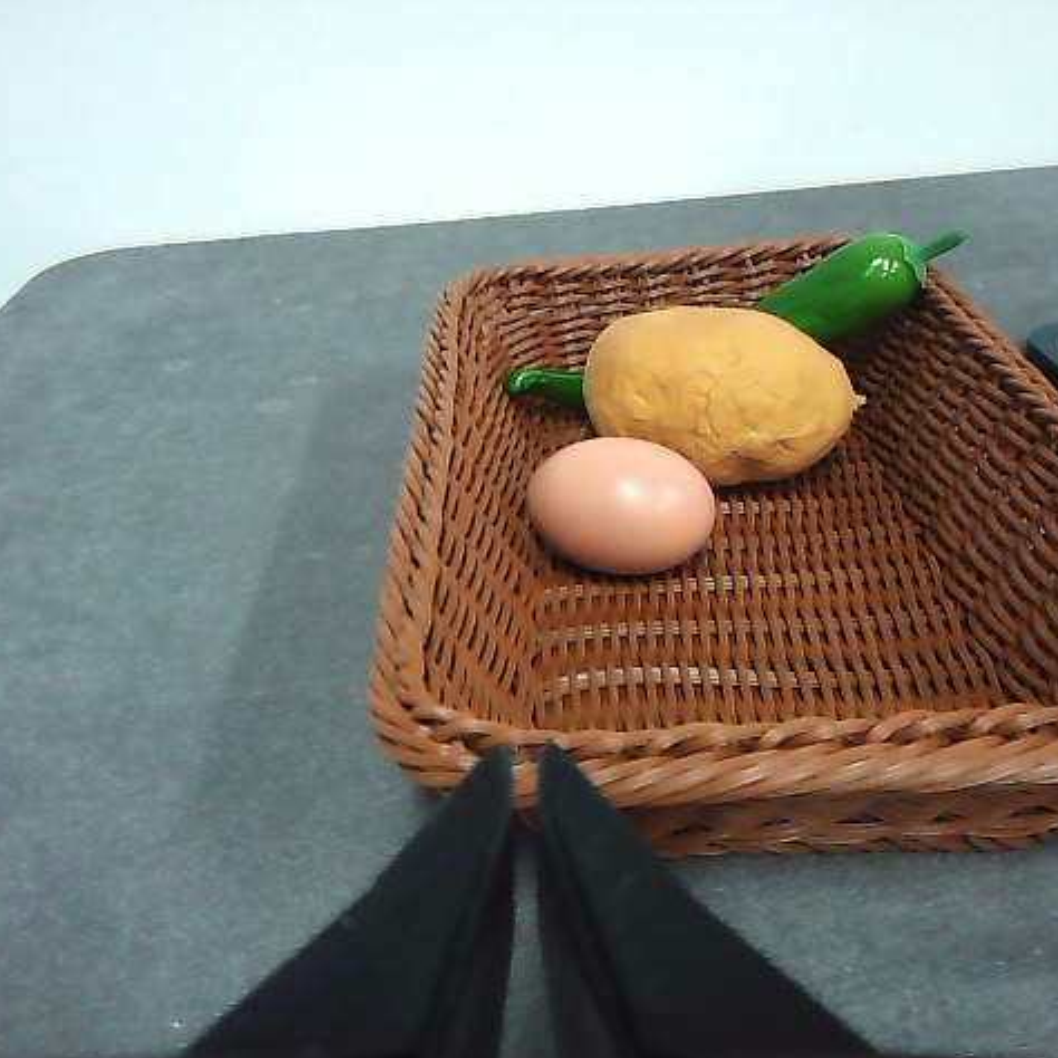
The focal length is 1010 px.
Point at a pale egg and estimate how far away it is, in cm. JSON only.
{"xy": [621, 503], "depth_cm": 30.9}
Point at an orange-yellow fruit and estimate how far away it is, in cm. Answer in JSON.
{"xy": [724, 391], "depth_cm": 33.3}
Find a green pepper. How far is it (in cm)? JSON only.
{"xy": [844, 282], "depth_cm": 38.0}
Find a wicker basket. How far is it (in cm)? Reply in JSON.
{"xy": [465, 688], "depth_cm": 24.6}
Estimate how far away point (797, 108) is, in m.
0.688
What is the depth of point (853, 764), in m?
0.194
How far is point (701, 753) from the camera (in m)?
0.197
